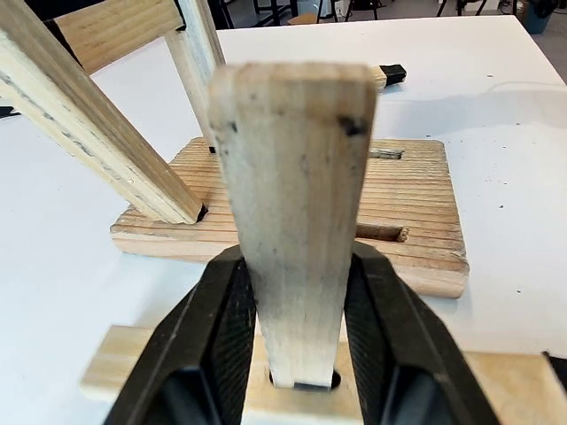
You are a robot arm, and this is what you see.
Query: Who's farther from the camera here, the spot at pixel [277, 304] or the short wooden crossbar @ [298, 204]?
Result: spot at pixel [277, 304]
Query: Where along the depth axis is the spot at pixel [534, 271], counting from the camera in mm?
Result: 157
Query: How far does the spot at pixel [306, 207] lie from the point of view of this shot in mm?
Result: 60
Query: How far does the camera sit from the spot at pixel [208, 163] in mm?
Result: 229
